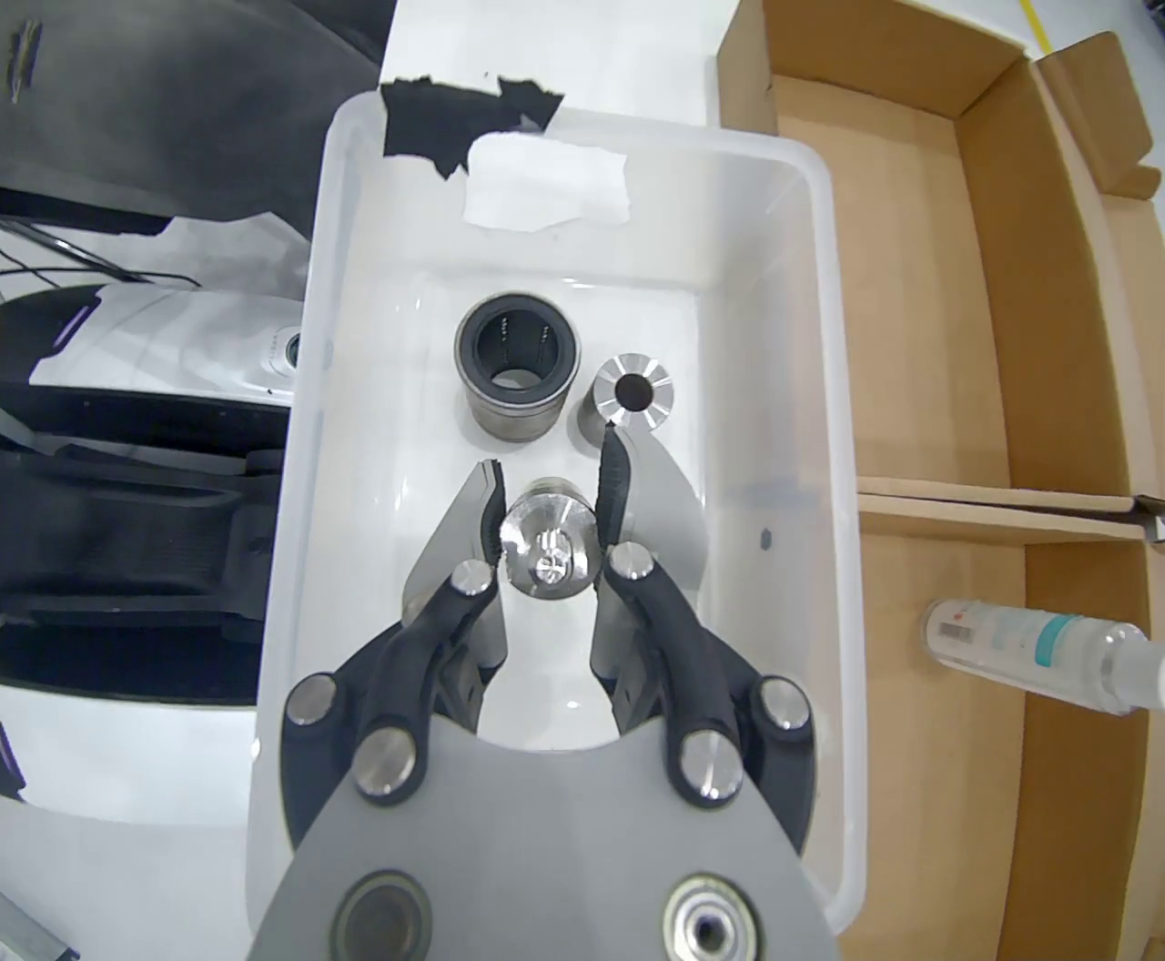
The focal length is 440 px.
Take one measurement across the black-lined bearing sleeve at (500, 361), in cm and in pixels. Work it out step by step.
True size ≈ 5.0 cm
Edges: (454, 346), (570, 385)
Size in pixels = √((570 - 454)² + (385 - 346)²) = 122 px
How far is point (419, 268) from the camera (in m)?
0.25
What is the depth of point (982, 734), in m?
0.24
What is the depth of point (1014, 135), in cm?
26.9
